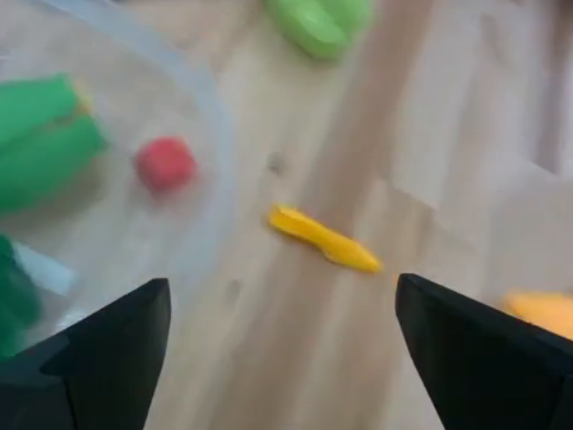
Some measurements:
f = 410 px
distance from camera to the point at (435, 249) ... 255 millimeters
viewer distance to the point at (202, 158) ... 220 millimeters
larger camera distance the point at (539, 429) or the point at (32, 68) ... the point at (32, 68)
estimated depth of the point at (60, 320) ... 163 millimeters
the point at (280, 429) depth ... 187 millimeters
distance from camera to the point at (511, 29) ... 365 millimeters
the point at (511, 29) → the point at (202, 158) length ... 300 millimeters
